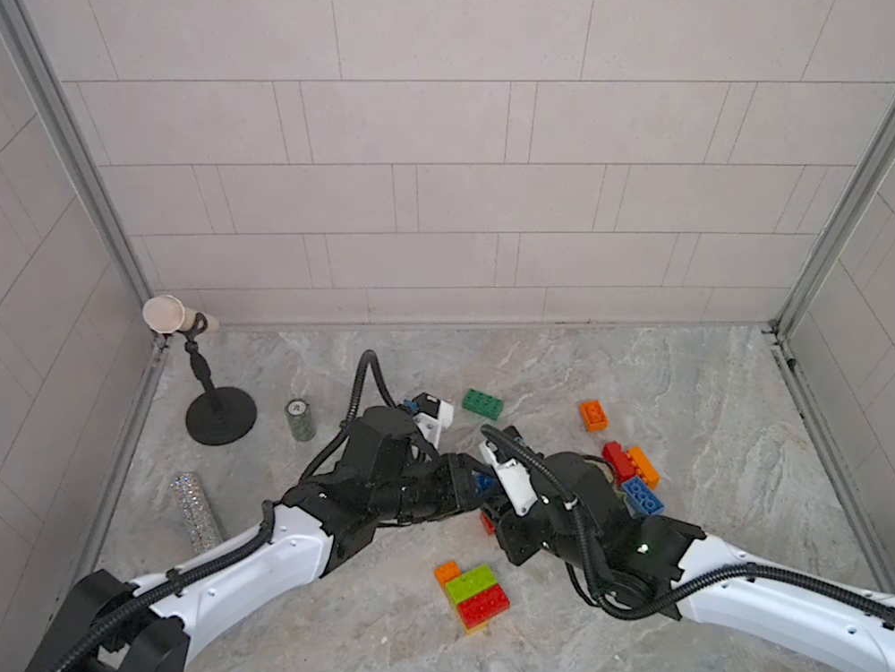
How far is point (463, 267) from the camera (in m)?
1.154
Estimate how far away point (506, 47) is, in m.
0.874
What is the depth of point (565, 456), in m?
0.642
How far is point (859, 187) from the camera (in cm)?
99.9
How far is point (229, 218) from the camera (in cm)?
106.7
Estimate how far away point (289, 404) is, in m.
1.013
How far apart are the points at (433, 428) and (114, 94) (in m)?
0.646
